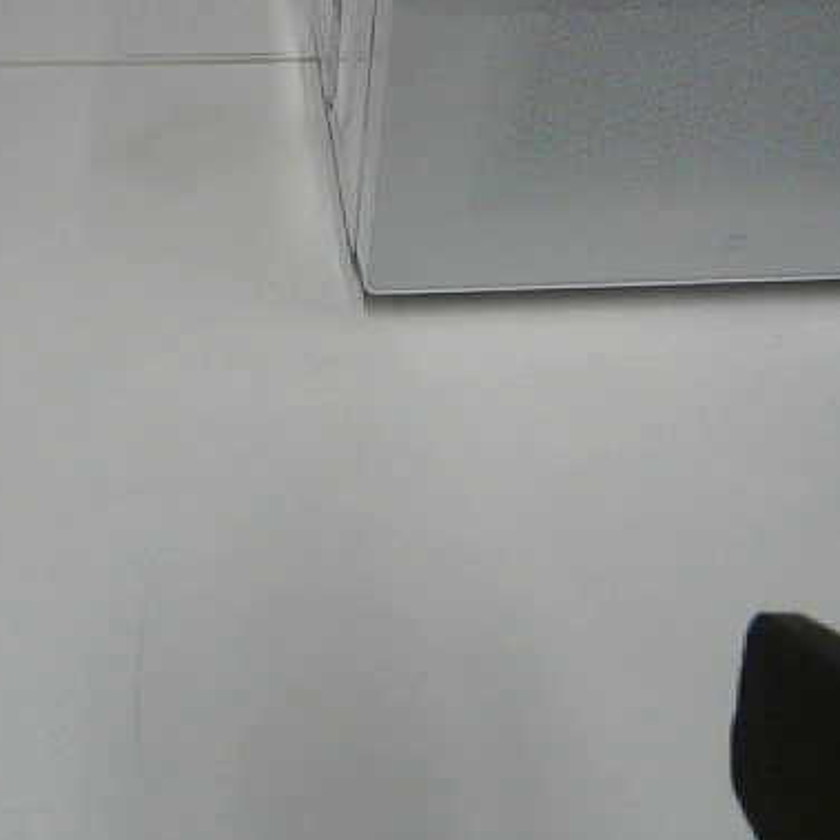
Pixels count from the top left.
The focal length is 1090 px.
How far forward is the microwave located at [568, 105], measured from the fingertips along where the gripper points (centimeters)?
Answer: 38.0 centimeters.
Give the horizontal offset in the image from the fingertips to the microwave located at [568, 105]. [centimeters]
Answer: 12.7 centimeters to the right.
